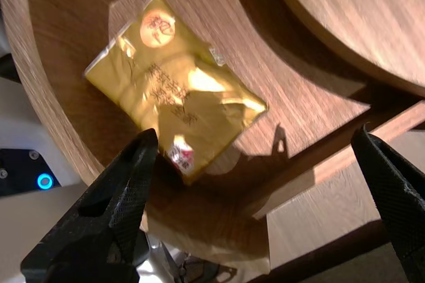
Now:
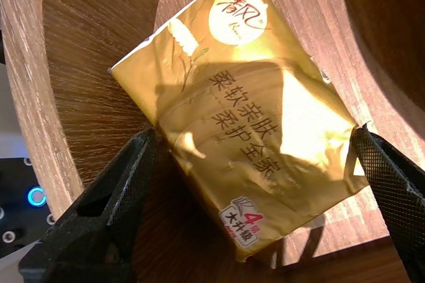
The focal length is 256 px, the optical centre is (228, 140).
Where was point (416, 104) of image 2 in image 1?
[296, 59]
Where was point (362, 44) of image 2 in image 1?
[254, 25]
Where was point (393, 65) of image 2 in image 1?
[276, 35]
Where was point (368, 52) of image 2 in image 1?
[259, 29]
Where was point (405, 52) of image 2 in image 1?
[282, 25]
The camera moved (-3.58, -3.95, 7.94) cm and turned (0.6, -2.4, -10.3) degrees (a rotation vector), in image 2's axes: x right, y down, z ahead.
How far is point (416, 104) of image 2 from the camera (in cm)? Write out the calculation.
Same point in image 1: (296, 59)
Lens distortion: small
Without the rotation = (296, 59) rotated by (-0.6, 2.4, 10.3) degrees = (321, 75)
Shift in x = 321 − 416 = -95 px
Pixels from centre = 321 − 228 = 93 px
Depth = (focal length × move right − pixels from centre × move ahead) ÷ shift = (256 × (-3.58) − 93 × 7.94) ÷ (-95) = (-916.48 − 738.42) ÷ (-95) = -1654.9 ÷ (-95) = 17.4 cm
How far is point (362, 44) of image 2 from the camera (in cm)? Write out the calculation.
Same point in image 1: (254, 25)
Lens distortion: small
Without the rotation = (254, 25) rotated by (-0.6, 2.4, 10.3) degrees = (285, 35)
Shift in x = 285 − 362 = -77 px
Pixels from centre = 285 − 228 = 57 px
Depth = (focal length × move right − pixels from centre × move ahead) ÷ shift = (256 × (-3.58) − 57 × 7.94) ÷ (-77) = (-916.48 − 452.58) ÷ (-77) = -1369.06 ÷ (-77) = 17.8 cm
